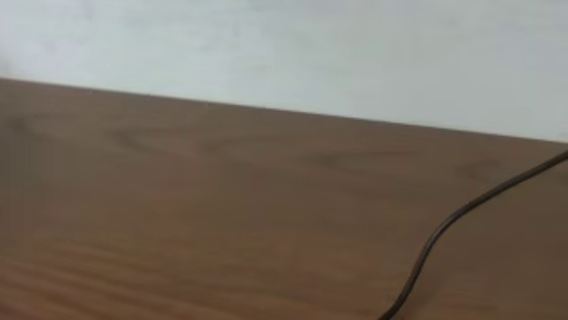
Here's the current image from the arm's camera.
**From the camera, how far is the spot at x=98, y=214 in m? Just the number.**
0.466

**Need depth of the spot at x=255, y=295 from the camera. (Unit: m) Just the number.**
0.371

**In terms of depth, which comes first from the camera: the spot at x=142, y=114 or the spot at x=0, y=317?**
spot at x=0, y=317

